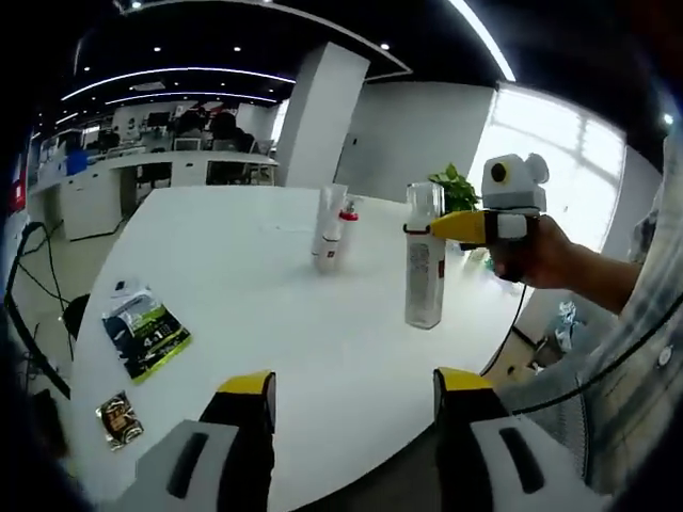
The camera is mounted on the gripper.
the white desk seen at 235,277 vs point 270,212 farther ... point 270,212
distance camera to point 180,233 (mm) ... 453
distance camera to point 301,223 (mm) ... 708
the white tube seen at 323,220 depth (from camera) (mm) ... 435
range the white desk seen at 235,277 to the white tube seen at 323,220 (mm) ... 204
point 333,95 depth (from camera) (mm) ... 2185
